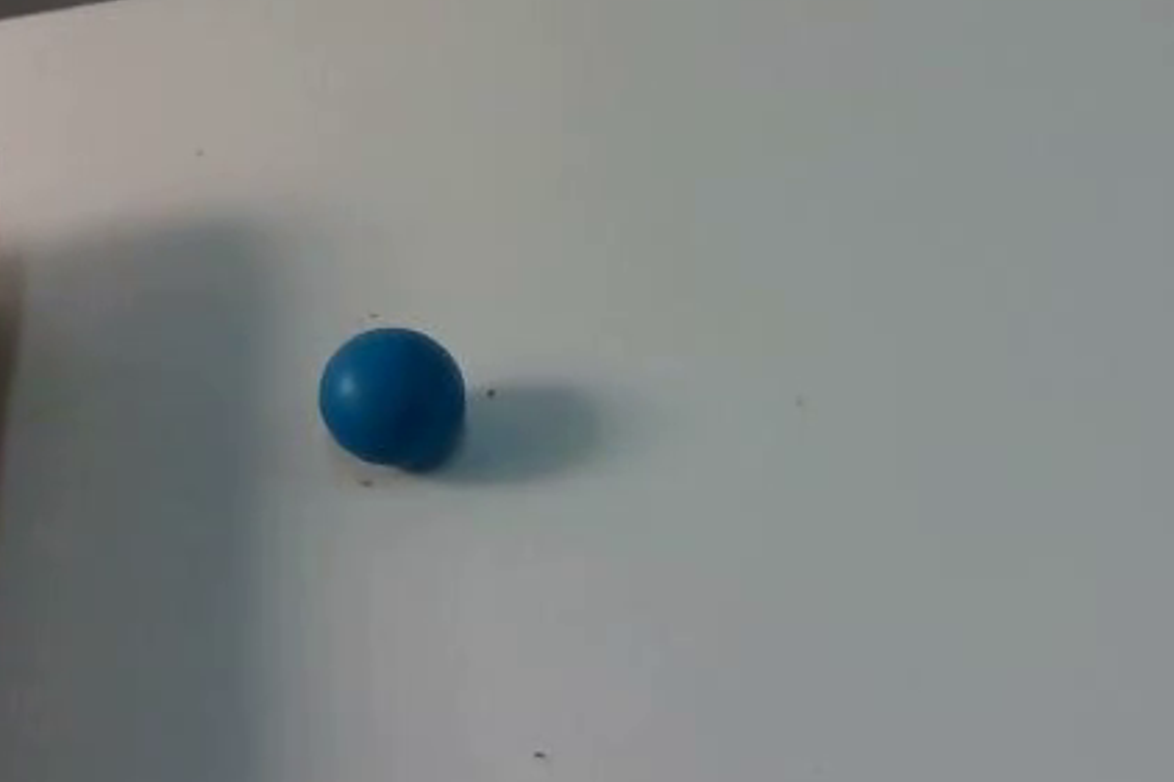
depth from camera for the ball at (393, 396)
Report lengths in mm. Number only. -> 491
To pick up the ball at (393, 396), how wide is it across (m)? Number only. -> 0.043
